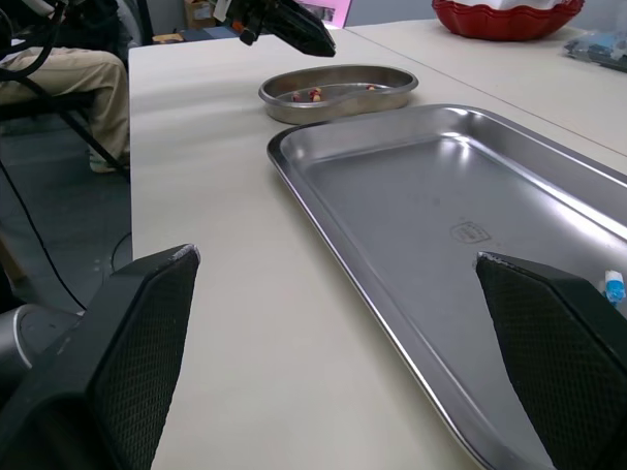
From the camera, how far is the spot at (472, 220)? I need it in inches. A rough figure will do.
11 inches.
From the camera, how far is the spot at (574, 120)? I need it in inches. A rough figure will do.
16 inches.
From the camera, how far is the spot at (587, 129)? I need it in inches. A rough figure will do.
15 inches.
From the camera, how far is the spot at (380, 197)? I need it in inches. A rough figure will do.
12 inches.
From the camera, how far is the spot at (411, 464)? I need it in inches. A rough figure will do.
6 inches.
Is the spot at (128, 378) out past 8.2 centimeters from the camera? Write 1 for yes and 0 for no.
0
